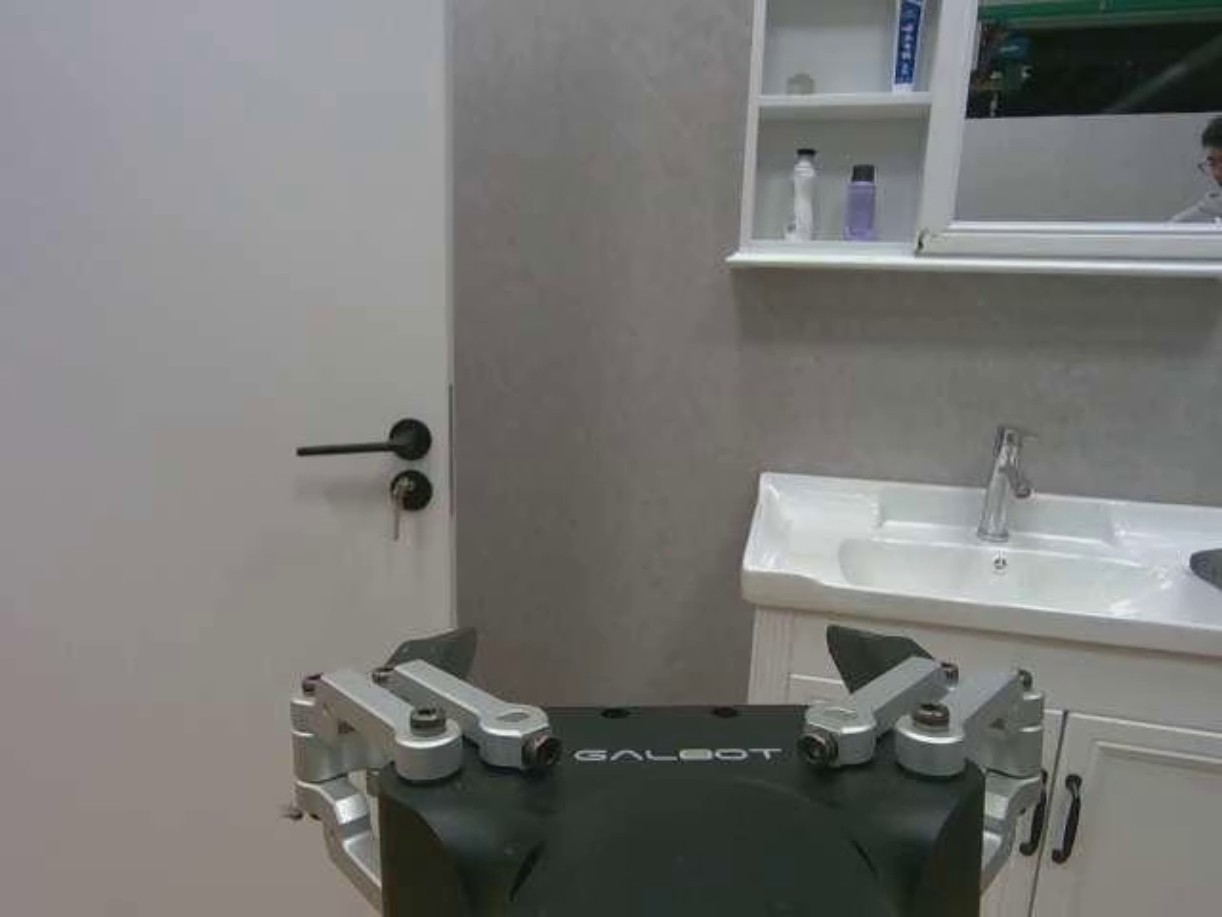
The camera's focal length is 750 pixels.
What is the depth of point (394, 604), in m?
0.98
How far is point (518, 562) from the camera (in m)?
1.57
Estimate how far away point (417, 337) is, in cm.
91.0
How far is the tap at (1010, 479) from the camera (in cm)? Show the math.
True size ~ 19.0 cm
Edge pixels: (998, 541), (1021, 431)
Size in the image = sqrt((1021 - 998)**2 + (541 - 431)**2) = 112 px
Depth = focal length * true size / size in the image = 750 * 19.0 / 112 = 127.2 cm
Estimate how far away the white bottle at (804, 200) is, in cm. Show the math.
True size ~ 14.8 cm
Edge pixels: (799, 241), (811, 150)
Size in the image = sqrt((811 - 799)**2 + (241 - 150)**2) = 92 px
Depth = focal length * true size / size in the image = 750 * 14.8 / 92 = 120.7 cm
